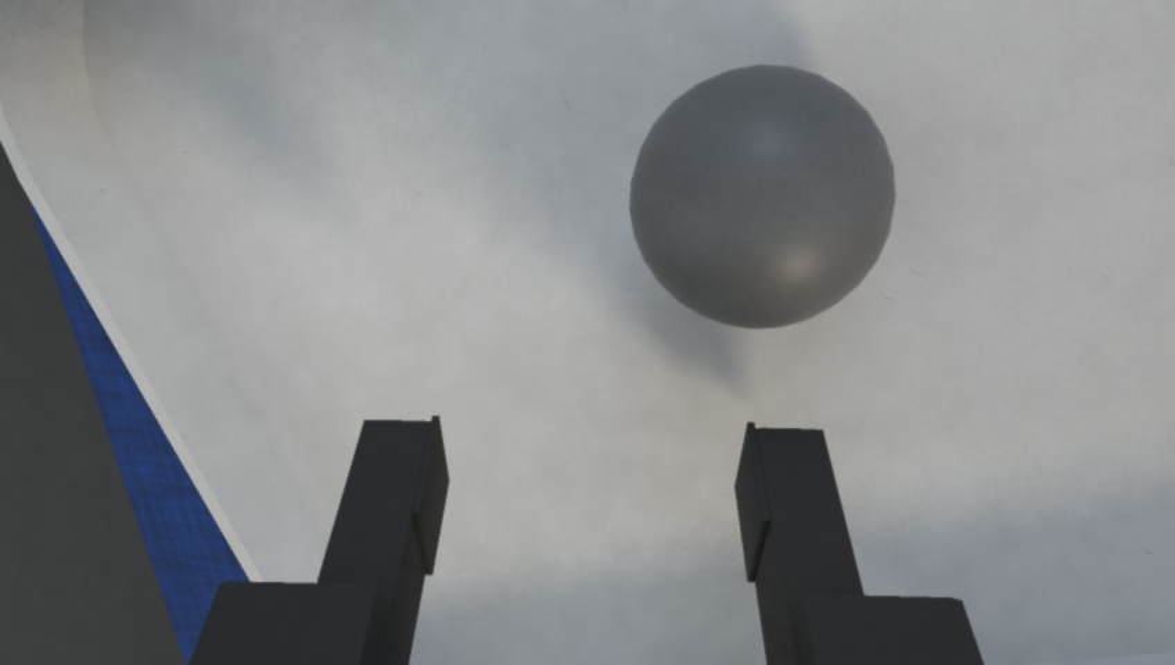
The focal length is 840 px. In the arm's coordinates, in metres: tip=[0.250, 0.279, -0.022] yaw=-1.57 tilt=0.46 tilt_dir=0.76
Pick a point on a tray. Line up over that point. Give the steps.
Tray: at (550, 359)
Spot straight below the gripper: (632, 393)
Offset right in the image ≈ -0.019 m
Offset up in the image ≈ 0.005 m
Image right, in the arm's axes = (cos(yaw), sin(yaw)) = (cos(-1.57), sin(-1.57)) = (0.001, -1.000)
Image up, in the arm's axes = (-sin(yaw), cos(yaw)) = (1.000, 0.001)
Move = offset right · image right + offset up · image up = -0.019 · (0.001, -1.000) + 0.005 · (1.000, 0.001) = (0.005, 0.019) m
Goal = tip + move = (0.250, 0.279) + (0.005, 0.019) = (0.255, 0.298) m
Length of the move = √(0.005² + 0.019²) = 0.01965 m
Lined up before moving (within 0.02 m)? 0.01965 < 0.02, so yes
